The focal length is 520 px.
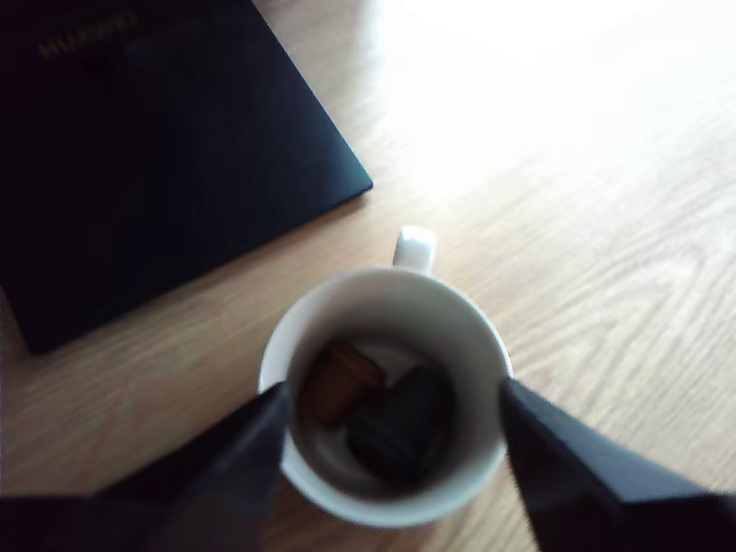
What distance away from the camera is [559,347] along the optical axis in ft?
0.839

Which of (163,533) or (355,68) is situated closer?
(163,533)

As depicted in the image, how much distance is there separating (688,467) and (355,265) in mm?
180

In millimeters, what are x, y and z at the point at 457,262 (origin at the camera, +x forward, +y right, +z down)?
(269, 47, -7)

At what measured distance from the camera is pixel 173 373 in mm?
244

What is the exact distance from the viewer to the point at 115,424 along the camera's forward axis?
235 millimetres

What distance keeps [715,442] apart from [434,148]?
200 millimetres

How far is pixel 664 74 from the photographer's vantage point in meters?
0.317

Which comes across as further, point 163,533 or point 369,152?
point 369,152

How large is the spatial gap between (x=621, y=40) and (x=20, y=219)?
35.4 centimetres

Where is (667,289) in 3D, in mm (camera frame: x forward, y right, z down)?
(269, 154, 7)

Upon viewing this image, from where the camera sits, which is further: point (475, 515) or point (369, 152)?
point (369, 152)

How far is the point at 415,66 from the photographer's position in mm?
311

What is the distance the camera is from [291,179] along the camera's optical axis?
0.895ft

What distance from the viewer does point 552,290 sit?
26.6 cm

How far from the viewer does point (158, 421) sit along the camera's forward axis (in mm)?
236

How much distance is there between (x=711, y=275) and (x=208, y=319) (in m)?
0.257

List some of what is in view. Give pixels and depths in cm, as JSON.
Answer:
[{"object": "dark grey capsule", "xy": [400, 422], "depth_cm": 20.6}, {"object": "brown-orange capsule", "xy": [337, 380], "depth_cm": 21.7}]
